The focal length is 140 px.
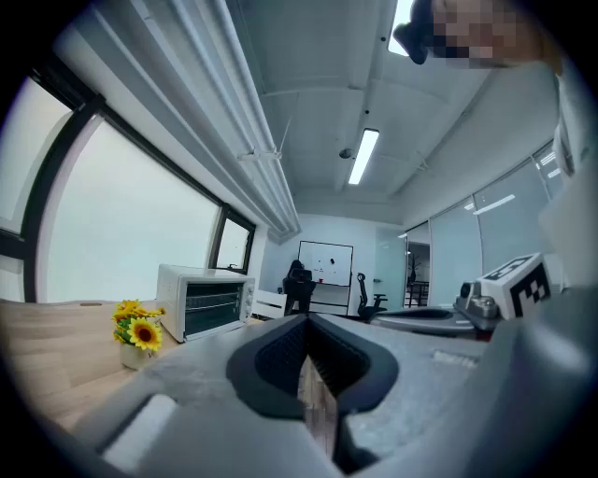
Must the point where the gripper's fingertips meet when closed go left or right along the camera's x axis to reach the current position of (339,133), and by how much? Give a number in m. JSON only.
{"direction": "right", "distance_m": 0.621}

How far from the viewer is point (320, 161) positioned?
275.6 centimetres

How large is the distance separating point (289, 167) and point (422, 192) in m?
3.126

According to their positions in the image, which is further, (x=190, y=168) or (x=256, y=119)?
(x=190, y=168)

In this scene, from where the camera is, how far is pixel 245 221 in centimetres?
228.3

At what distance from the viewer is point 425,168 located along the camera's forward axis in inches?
83.20

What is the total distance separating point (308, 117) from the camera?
69.77 inches

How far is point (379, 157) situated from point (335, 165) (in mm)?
937

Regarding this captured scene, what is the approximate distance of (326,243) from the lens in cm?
320.0

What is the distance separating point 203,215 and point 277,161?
3.464ft

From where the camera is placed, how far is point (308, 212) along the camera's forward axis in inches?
140.96

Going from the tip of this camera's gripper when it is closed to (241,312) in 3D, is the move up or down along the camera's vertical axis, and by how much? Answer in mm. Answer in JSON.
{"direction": "down", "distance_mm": 318}

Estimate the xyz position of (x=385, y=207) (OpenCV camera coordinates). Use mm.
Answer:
(2309, -968, 3546)

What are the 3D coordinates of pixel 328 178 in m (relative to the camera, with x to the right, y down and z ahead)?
(0.647, -1.599, 3.326)

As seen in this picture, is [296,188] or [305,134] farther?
[296,188]

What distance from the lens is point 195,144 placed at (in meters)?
0.814

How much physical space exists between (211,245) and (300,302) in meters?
1.554

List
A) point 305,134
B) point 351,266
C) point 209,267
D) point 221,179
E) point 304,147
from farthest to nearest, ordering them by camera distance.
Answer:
point 351,266
point 304,147
point 305,134
point 209,267
point 221,179

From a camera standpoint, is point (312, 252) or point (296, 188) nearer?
point (312, 252)

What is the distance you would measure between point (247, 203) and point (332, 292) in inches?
97.00

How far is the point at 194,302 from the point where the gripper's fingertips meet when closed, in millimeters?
566

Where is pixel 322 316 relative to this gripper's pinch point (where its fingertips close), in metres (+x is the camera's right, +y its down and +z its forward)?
(0.008, 0.006, -0.007)

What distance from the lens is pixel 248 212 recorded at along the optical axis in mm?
1988

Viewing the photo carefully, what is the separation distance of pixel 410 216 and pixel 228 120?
13.456ft

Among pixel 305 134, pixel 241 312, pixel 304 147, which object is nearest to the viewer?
pixel 241 312

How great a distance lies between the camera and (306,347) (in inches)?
3.86

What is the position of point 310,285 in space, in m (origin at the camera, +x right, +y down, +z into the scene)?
(0.124, 0.667, 2.124)
